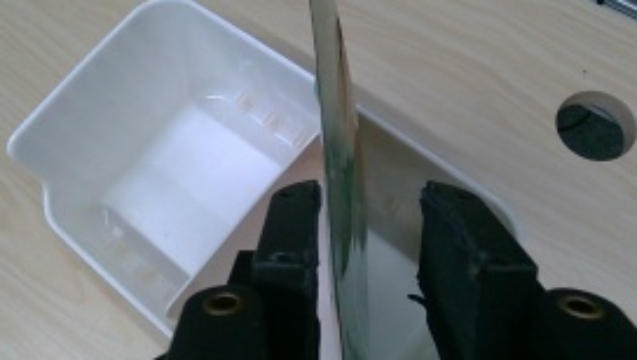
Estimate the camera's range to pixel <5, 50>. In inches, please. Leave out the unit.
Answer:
15.2
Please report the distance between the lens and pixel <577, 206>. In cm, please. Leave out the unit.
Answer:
30.7
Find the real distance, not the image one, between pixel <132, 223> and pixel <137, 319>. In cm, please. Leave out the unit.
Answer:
6.1
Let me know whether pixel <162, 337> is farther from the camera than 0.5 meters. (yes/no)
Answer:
No
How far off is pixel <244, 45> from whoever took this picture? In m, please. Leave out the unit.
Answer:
0.271
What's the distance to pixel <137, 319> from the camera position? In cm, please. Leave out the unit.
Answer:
31.2
